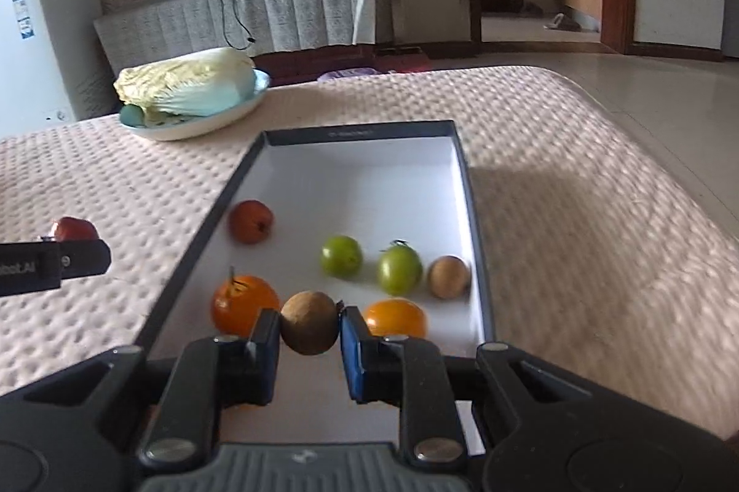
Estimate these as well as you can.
In the real world, how wide is the red fruit seen at 251,222? Round it. Reply in plain English.
=> The breadth of the red fruit seen at 251,222 is about 3 cm.
Given the box and the white freezer, return the one closer to the camera. Reply in plain English.
=> Of the box and the white freezer, the shallower in depth is the box.
From the white freezer seen at 10,45, how far is the red fruit seen at 251,222? Round it. Reply in plain English.
=> The distance of the white freezer from the red fruit seen at 251,222 is about 187 cm.
In three-dimensional space, how far apart are the brown fruit seen at 310,322 and the box seen at 417,193? Round it. Reply in plain English.
=> The real-world distance between the brown fruit seen at 310,322 and the box is approximately 25 cm.
